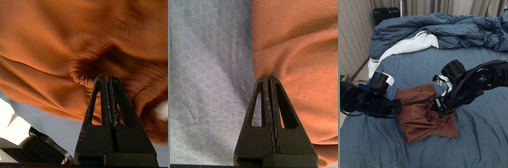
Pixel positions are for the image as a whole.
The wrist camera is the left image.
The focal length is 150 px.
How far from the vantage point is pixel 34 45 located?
155mm

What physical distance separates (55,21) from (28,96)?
0.11m

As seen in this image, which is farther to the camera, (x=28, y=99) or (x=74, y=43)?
(x=28, y=99)

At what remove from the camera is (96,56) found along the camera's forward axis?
13.1 cm

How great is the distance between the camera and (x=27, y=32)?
152mm

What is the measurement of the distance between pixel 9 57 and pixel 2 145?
0.34m

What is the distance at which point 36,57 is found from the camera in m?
0.16

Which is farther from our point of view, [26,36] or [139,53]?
[26,36]

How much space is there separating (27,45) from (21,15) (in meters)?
0.03

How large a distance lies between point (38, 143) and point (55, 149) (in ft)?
0.19

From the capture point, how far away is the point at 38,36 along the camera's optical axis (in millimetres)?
148

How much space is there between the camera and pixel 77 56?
5.42 inches

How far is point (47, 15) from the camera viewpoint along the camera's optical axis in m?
0.13

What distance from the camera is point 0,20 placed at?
0.16 m

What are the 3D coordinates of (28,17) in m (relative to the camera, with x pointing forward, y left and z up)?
(0.143, 0.051, 0.062)

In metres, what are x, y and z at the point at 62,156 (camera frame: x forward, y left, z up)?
(0.496, 0.068, -0.238)
